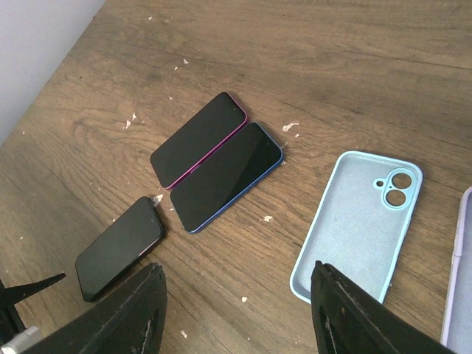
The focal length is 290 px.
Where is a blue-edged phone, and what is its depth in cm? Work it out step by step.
Pixel: (251, 154)
Opposite edges: (178, 215), (271, 137)
Size in pixels = √((271 − 178)² + (215 − 137)²) = 121 px
Real size ≈ 14.6 cm
Depth = focal length × real size / size in pixels = 290 × 14.6 / 121 = 35.0 cm
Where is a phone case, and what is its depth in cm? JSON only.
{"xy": [358, 230], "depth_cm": 26.6}
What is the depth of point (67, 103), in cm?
59.0
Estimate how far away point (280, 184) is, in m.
0.32
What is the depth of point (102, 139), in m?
0.49
